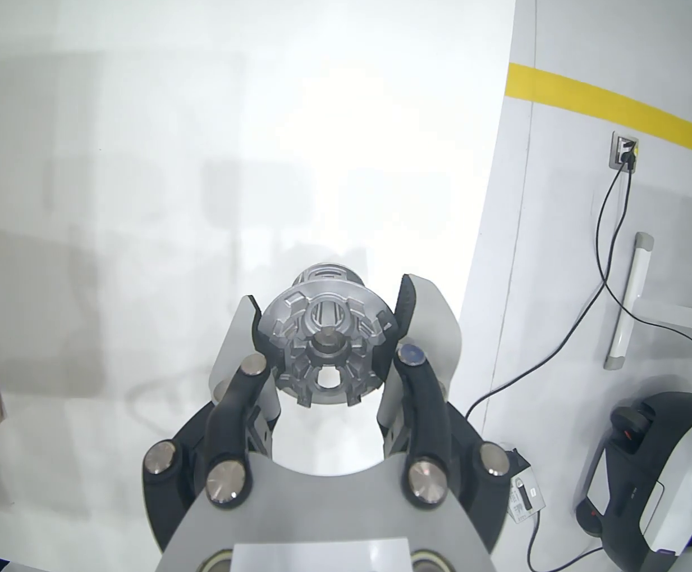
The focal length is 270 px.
Q: Depth estimate for the surface at (x=437, y=239), please.
A: 19.4 cm
Q: What's the distance between the surface at (x=69, y=42) and the toothed flange @ (x=326, y=337)?
A: 24.3 cm
Q: Which is more close to camera, the toothed flange @ (x=326, y=337) or the surface at (x=491, y=402)?
A: the toothed flange @ (x=326, y=337)
Q: Is the surface at (x=163, y=284) at less than 30 cm from the camera? (Y/N)
A: Y
Q: Compute the depth of the surface at (x=485, y=406) in camera coordinates.
A: 84.9 cm
